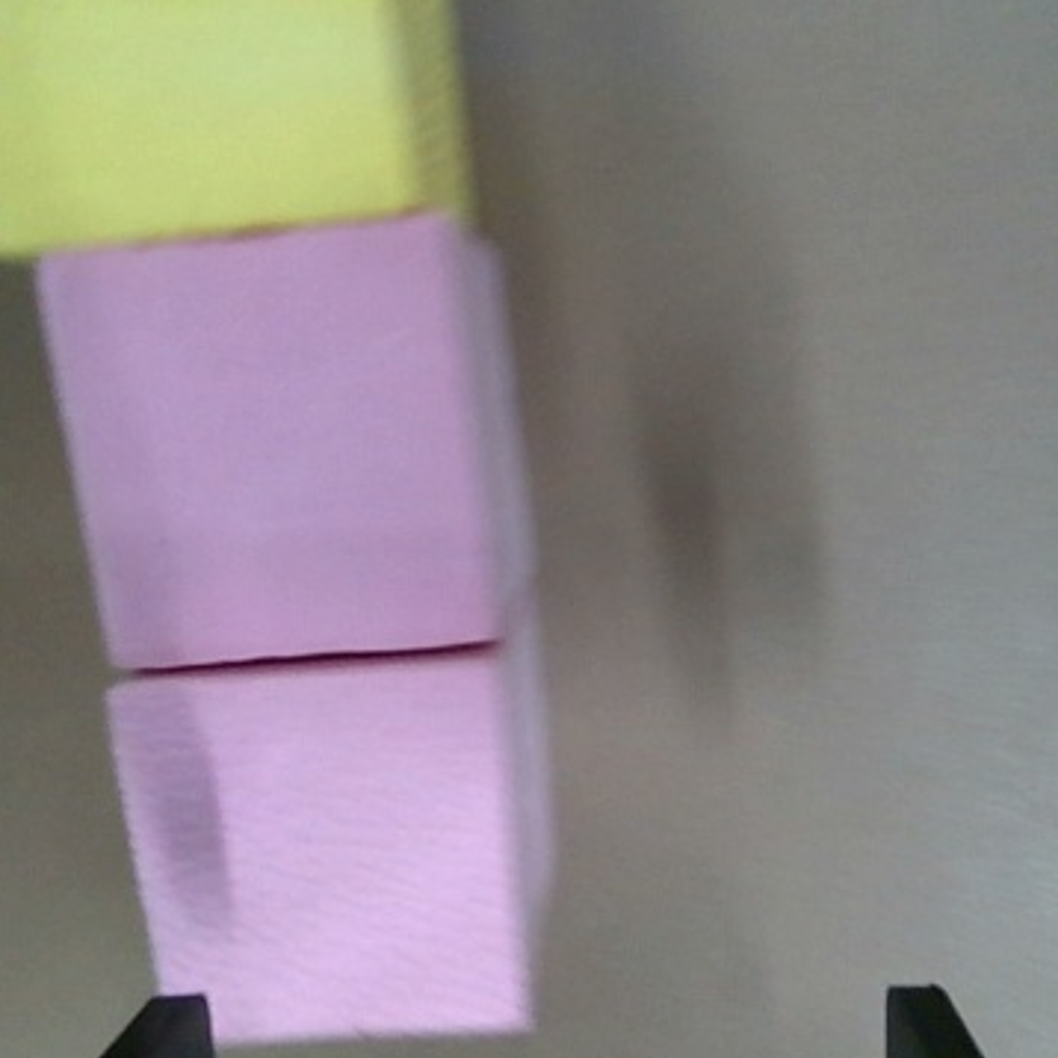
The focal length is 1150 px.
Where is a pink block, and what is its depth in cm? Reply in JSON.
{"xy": [288, 403], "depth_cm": 16.3}
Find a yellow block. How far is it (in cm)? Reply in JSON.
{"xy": [211, 51], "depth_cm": 15.2}
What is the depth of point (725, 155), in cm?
20.7
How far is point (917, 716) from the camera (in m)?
0.23
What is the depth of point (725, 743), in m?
0.23
